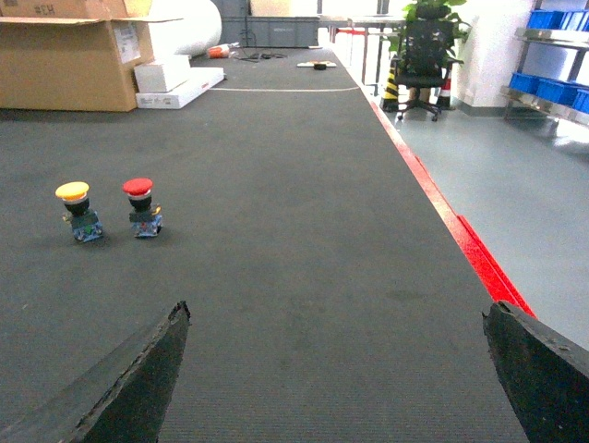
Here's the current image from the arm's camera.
Pixel 332,141 or pixel 129,289: which one is farther away from the camera?
Answer:
Pixel 332,141, it's more distant.
depth check: pixel 186,262 vs pixel 221,212, which is farther
Answer:
That's pixel 221,212.
More than 760 mm between the camera and pixel 301,363?
Answer:
No
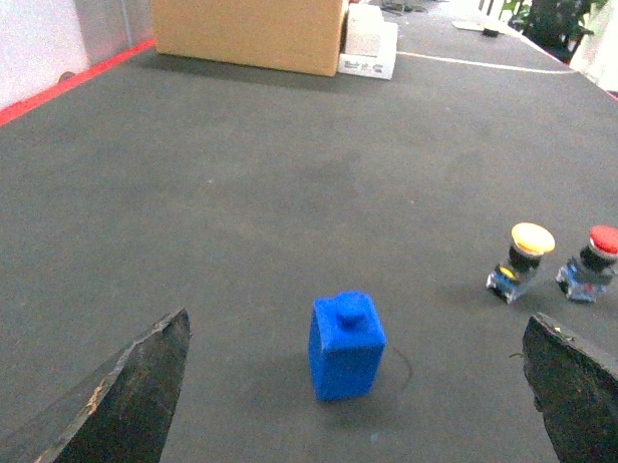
Pixel 335,105 or pixel 425,386: which one is farther away from the camera?
Answer:
Pixel 335,105, it's more distant.
depth check: pixel 104,120 vs pixel 411,82, which is farther
Answer:
That's pixel 411,82.
More than 600 mm between the camera and pixel 439,425?
Answer:
No
